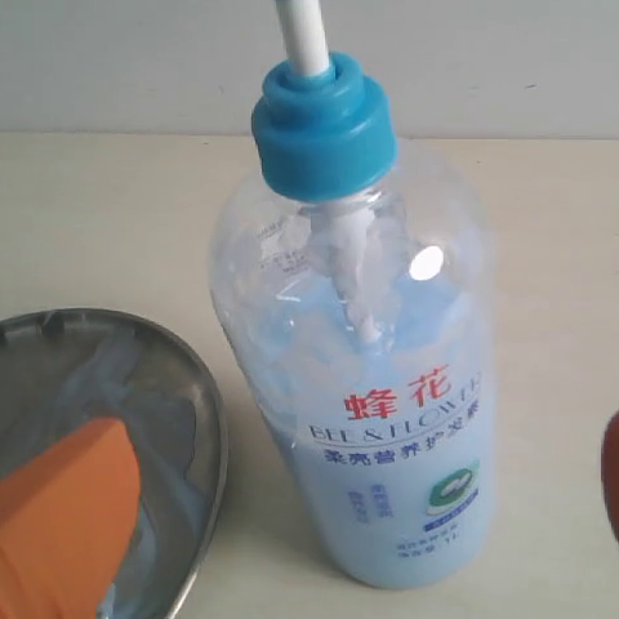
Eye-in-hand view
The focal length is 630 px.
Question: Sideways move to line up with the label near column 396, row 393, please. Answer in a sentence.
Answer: Lining my fingers up with the label near column 396, row 393 takes a sideways move of 0.9 cm to the right.

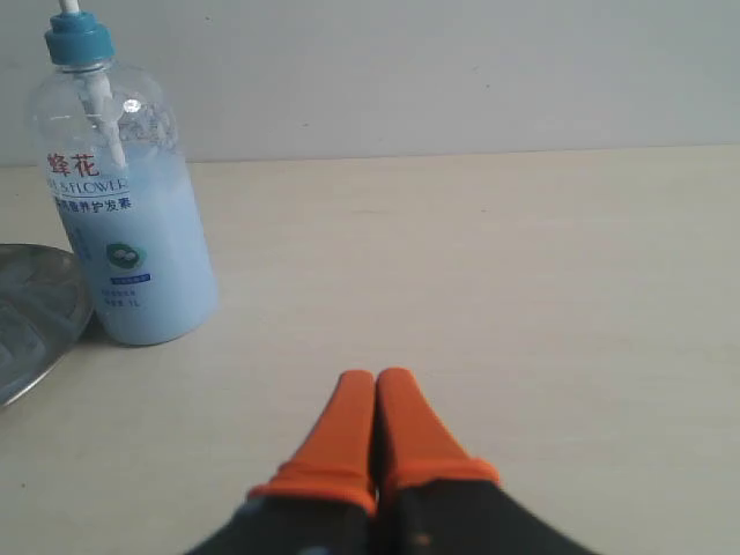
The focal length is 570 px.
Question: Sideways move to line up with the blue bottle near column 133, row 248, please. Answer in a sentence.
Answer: Lining my fingers up with the blue bottle takes a sideways move of 15.0 cm to the left.

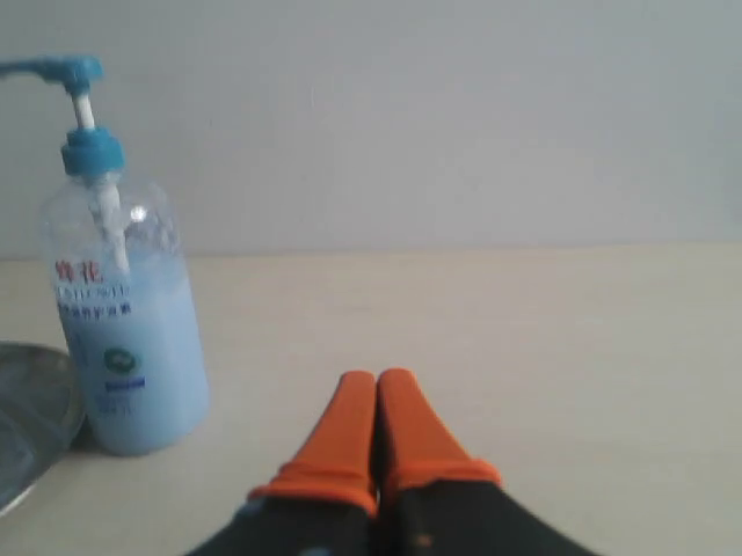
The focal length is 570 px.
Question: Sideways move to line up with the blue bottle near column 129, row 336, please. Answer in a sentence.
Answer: Lining my fingers up with the blue bottle near column 129, row 336 takes a sideways move of 15.5 cm to the left.

